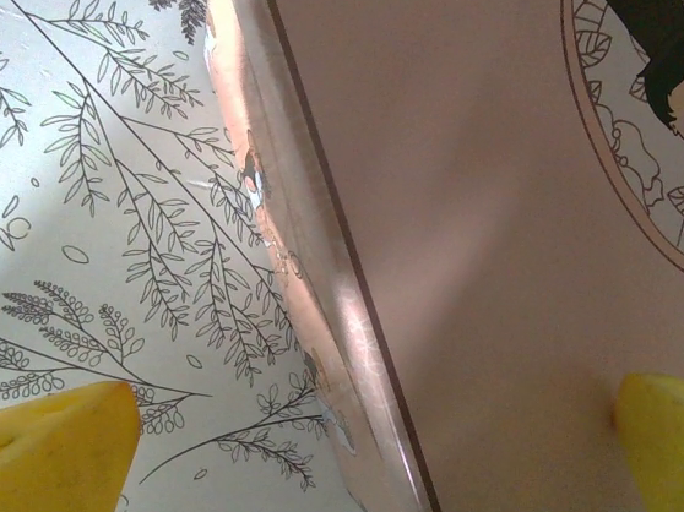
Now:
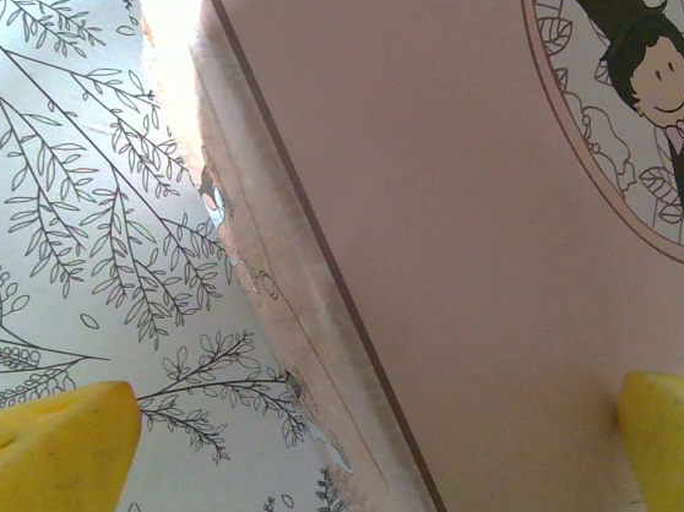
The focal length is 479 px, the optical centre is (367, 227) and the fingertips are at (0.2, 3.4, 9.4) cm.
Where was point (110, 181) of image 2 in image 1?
[210, 233]
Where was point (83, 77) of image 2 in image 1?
[185, 137]
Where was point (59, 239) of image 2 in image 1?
[167, 287]
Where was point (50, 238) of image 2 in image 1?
[160, 286]
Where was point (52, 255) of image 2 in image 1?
[162, 302]
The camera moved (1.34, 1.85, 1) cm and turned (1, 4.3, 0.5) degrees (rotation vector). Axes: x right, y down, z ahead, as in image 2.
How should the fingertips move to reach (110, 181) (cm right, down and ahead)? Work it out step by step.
Same point in image 1: (210, 233)
Lens distortion: small
Without the rotation = (210, 233) rotated by (-1, -4.3, -0.5) degrees = (169, 243)
Parallax in y = 243 - 181 = 62 px
Pixels from centre = 243 - 227 = 16 px
Depth = (focal length * move down - pixels from centre * move ahead) / parallax = (479 * 1.85 - 16 * 1) / 62 = (886.15 - 16) / 62 = 870.15 / 62 = 14.0 cm
Right of the camera = (x - centre x) * depth / focal length = (110 - 367) * 14.0 / 479 = -7.5 cm
Down from the camera = (y - centre y) * depth / focal length = (181 - 227) * 14.0 / 479 = -1.3 cm
From the fingertips = (right, down, depth) - fingertips = (-7.5, -1.3, 14.0) - (0.2, 3.4, 9.4) = (-7.7, -4.7, 4.6) cm
Between the fingers? no
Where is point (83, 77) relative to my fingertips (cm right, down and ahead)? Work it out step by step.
Same point in image 1: (185, 137)
Lens distortion: small
Without the rotation = (185, 137) rotated by (-1, -4.3, -0.5) degrees = (142, 145)
Parallax in y = 145 - 77 = 68 px
Pixels from centre = 145 - 227 = -82 px
Depth = (focal length * move down - pixels from centre * move ahead) / parallax = (479 * 1.85 - (-82) * 1) / 68 = (886.15 - (-82)) / 68 = 968.15 / 68 = 14.2 cm
Right of the camera = (x - centre x) * depth / focal length = (83 - 367) * 14.2 / 479 = -8.4 cm
Down from the camera = (y - centre y) * depth / focal length = (77 - 227) * 14.2 / 479 = -4.4 cm
From the fingertips = (right, down, depth) - fingertips = (-8.4, -4.4, 14.2) - (0.2, 3.4, 9.4) = (-8.6, -7.8, 4.8) cm
Between the fingers? no
